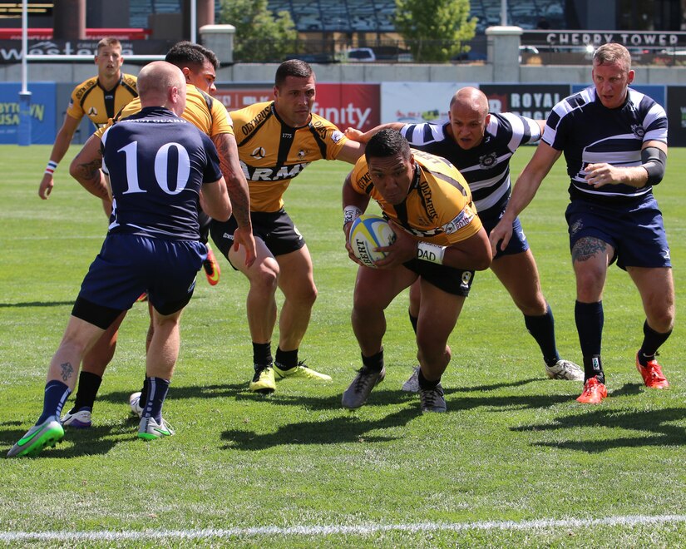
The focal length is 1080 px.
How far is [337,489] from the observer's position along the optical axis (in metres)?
4.83

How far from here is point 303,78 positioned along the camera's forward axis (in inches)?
281

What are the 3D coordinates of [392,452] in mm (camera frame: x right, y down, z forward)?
(250, 906, 5520)

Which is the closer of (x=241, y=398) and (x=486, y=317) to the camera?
(x=241, y=398)

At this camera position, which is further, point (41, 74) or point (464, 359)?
point (41, 74)

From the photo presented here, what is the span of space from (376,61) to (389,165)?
41986 millimetres

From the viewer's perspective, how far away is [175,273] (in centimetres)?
547

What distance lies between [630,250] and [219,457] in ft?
10.0

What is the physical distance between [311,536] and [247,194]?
2.53 metres

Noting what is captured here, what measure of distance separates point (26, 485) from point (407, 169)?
257 centimetres

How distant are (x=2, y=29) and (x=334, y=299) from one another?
185 feet

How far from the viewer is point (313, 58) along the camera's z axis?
46938 mm

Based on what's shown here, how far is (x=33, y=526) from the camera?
4.29 metres

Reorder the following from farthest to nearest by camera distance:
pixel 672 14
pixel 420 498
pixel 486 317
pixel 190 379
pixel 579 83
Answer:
pixel 672 14
pixel 579 83
pixel 486 317
pixel 190 379
pixel 420 498

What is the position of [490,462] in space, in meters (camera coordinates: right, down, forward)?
(0.72, 0.92, 5.28)

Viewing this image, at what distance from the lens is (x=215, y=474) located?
508 centimetres

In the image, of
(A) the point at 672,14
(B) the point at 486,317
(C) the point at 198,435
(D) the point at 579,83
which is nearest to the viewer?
(C) the point at 198,435

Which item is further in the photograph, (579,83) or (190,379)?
(579,83)

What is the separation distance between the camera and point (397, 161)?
19.2ft

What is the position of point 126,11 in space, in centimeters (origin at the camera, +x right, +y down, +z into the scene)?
(-1356, -1651, 6788)

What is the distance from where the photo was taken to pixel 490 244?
21.7ft

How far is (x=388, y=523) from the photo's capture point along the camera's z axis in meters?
4.36

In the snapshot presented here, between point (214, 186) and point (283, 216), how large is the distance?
6.83ft
